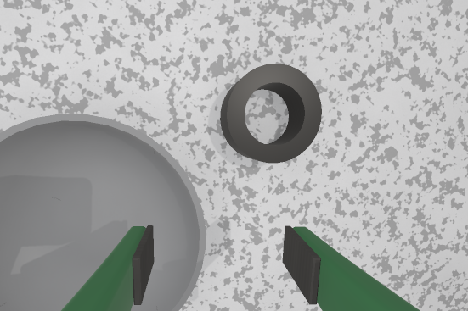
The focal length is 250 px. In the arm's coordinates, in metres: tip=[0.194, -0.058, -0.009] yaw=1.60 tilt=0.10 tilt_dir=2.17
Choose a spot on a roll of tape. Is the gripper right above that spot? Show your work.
Roll of tape: pixel (296, 102)
Going straight down, the gripper lands at: (204, 209)
Error right in the picture ≈ 0.048 m
Error up in the picture ≈ 0.063 m
Picture right, in the arm's axes = (cos(yaw), sin(yaw)) = (cos(1.60), sin(1.60)) = (-0.029, 1.000)
Picture up, in the arm's axes = (-sin(yaw), cos(yaw)) = (-1.000, -0.029)
Move = error right · picture right + error up · picture up = 0.048 · (-0.029, 1.000) + 0.063 · (-1.000, -0.029) = (-0.064, 0.046) m
Goal = tip + move = (0.194, -0.058) + (-0.064, 0.046) = (0.130, -0.012) m
Length of the move = √((-0.064)² + 0.046²) = 0.079 m
Lined up (within 0.02 m)? 0.079 ≥ 0.02, so no
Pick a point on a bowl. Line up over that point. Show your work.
Bowl: pixel (67, 223)
Going straight down, the gripper lands at: (204, 209)
Error right in the picture ≈ -0.078 m
Error up in the picture ≈ -0.005 m
Picture right, in the arm's axes = (cos(yaw), sin(yaw)) = (cos(1.60), sin(1.60)) = (-0.029, 1.000)
Picture up, in the arm's axes = (-sin(yaw), cos(yaw)) = (-1.000, -0.029)
Move = error right · picture right + error up · picture up = -0.078 · (-0.029, 1.000) + (-0.005) · (-1.000, -0.029) = (0.007, -0.078) m
Goal = tip + move = (0.194, -0.058) + (0.007, -0.078) = (0.201, -0.136) m
Length of the move = √(0.007² + (-0.078)²) = 0.078 m
Lined up already (within 0.02 m)? 0.078 ≥ 0.02, so no
